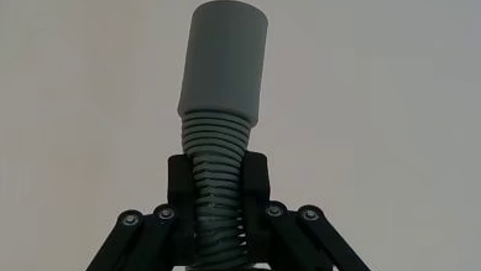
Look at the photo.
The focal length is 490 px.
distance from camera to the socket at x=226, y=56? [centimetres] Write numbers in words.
Sixteen centimetres
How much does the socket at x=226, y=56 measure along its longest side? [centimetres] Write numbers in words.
Four centimetres
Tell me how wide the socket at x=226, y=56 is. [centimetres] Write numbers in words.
Three centimetres
